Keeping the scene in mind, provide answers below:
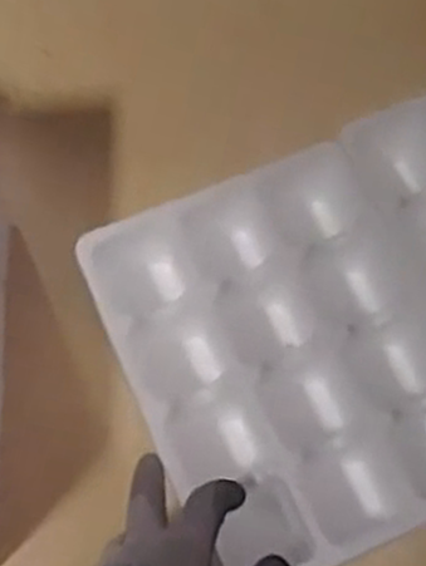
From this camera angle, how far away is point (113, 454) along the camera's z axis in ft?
2.13

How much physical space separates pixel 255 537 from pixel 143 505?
0.314 ft

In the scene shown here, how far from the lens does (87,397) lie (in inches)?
26.42

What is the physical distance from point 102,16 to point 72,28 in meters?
0.03

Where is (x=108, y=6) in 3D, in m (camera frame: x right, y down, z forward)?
(-0.084, -0.224, 0.802)

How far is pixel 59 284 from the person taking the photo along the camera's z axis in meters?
0.70

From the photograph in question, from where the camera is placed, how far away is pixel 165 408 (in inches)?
23.19

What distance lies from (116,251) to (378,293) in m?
0.17

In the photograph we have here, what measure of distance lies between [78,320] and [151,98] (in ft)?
0.61

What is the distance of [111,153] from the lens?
740mm

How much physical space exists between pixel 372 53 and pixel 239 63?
10.6 centimetres

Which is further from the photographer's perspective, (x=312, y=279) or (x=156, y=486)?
(x=312, y=279)

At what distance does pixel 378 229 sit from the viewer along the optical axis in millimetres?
654

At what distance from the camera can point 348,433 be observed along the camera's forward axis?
0.60m

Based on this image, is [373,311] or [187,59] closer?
[373,311]

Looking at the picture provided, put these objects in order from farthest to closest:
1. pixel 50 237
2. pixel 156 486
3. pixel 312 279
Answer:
pixel 50 237 → pixel 312 279 → pixel 156 486

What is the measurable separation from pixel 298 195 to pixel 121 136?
0.554 feet

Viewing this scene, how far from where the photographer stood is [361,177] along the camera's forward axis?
2.183 feet

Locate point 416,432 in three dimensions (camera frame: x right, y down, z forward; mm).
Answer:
(134, 98, 648)

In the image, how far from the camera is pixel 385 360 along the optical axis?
659mm

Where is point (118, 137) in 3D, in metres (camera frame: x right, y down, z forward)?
(-0.070, -0.109, 0.745)

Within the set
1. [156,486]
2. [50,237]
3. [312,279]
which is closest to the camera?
[156,486]

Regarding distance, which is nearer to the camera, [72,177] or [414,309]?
[414,309]
